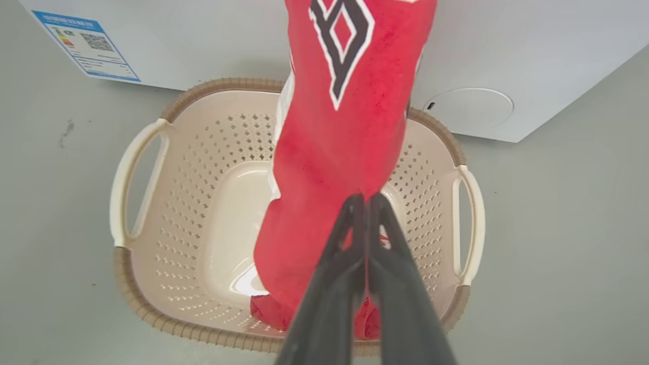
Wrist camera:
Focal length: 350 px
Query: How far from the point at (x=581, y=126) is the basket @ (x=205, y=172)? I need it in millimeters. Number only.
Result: 599
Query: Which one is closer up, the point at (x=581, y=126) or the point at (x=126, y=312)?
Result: point at (x=126, y=312)
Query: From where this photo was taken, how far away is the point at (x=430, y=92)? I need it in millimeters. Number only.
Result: 413
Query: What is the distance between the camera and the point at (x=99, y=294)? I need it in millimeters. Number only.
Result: 440
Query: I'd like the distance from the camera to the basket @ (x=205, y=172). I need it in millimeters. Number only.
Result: 440
